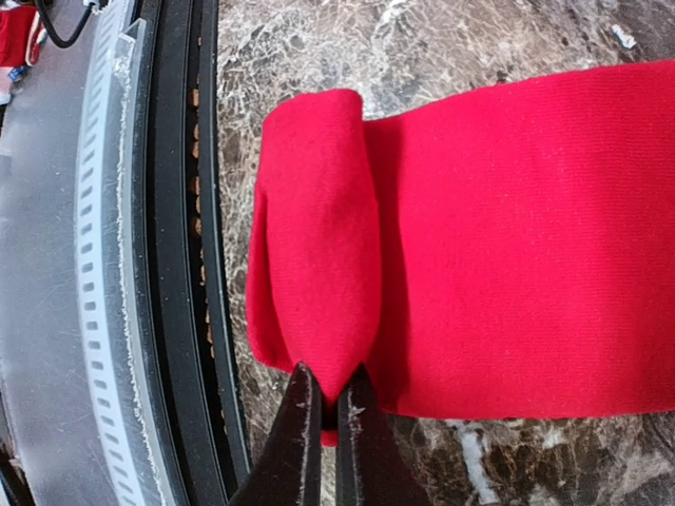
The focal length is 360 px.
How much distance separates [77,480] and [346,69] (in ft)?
1.08

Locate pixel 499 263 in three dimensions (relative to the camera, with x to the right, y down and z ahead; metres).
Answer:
(0.038, 0.002, 0.074)

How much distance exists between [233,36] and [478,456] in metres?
0.17

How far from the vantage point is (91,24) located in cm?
20.8

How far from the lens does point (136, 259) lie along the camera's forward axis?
149 millimetres

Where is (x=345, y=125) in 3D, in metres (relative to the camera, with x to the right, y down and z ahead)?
(0.004, -0.029, 0.078)

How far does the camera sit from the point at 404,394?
3.28 inches

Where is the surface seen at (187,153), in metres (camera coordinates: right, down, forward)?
(-0.057, -0.041, 0.137)

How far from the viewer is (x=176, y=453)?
13.8 cm

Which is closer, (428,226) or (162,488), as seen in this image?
(428,226)

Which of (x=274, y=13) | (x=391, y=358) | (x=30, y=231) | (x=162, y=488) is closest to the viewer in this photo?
(x=391, y=358)

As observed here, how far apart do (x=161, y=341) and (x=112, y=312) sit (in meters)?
0.04

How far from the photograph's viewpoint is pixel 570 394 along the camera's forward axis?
6.4cm

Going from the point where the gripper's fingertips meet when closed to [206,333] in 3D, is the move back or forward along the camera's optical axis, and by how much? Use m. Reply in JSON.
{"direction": "forward", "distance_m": 0.052}

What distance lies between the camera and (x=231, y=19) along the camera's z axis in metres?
0.13

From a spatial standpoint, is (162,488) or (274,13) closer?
(274,13)

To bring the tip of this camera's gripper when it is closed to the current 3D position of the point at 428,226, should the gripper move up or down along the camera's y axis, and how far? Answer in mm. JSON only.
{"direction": "up", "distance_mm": 36}

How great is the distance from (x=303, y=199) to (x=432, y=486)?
0.09m

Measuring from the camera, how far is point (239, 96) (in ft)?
0.40

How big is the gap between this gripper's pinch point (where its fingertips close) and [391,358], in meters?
0.02

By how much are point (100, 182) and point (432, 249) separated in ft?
0.57

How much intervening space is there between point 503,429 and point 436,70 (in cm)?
9.7

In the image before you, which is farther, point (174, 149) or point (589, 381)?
point (174, 149)

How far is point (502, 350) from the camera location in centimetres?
7.3

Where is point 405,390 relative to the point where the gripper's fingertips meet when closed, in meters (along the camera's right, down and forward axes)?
(0.018, 0.004, 0.002)

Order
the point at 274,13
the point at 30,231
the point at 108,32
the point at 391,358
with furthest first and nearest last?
the point at 30,231 > the point at 108,32 > the point at 274,13 > the point at 391,358

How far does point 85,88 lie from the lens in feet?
0.63
